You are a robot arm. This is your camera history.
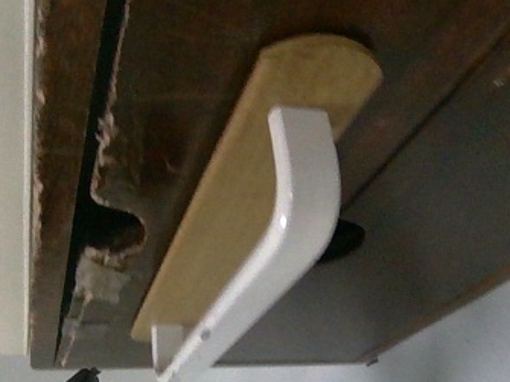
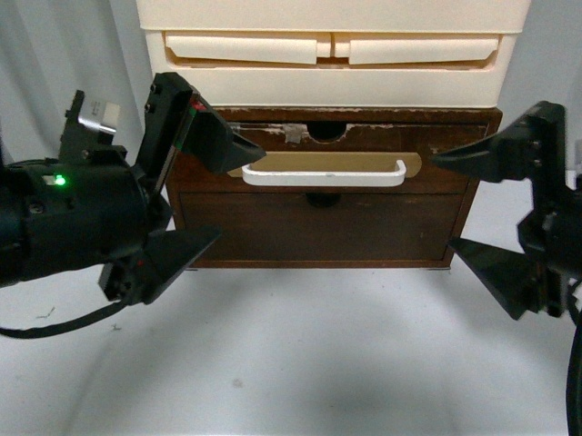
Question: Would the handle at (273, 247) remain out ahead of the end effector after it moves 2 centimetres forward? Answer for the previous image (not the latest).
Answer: yes

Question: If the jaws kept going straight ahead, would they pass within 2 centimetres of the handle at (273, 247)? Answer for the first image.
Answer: yes

